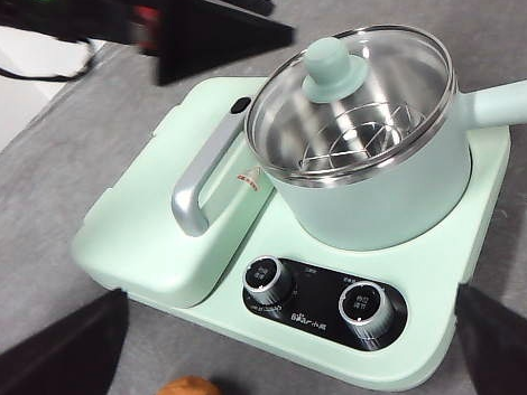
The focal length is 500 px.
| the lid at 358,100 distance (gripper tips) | 250 millimeters |
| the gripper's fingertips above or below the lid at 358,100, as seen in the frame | below |
